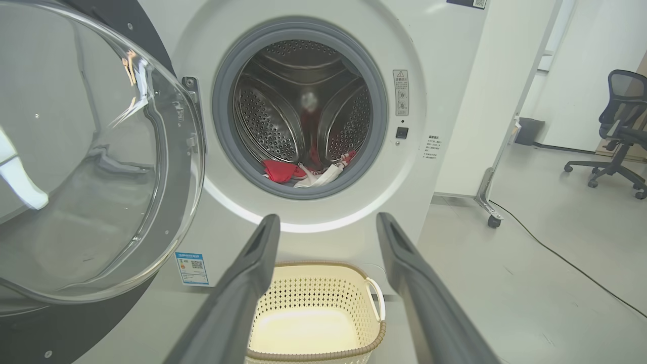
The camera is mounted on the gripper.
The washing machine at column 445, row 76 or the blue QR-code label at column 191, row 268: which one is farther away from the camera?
The blue QR-code label, by depth.

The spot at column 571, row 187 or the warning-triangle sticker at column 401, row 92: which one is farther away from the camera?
The spot at column 571, row 187, by depth.

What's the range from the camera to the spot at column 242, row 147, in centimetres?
It's 51.4 cm away.

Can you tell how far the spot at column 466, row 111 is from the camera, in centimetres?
103.1 cm.

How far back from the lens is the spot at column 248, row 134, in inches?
Estimated at 21.2 in.

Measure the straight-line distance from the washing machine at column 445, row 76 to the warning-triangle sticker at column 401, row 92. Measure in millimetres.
They're about 75 mm apart.

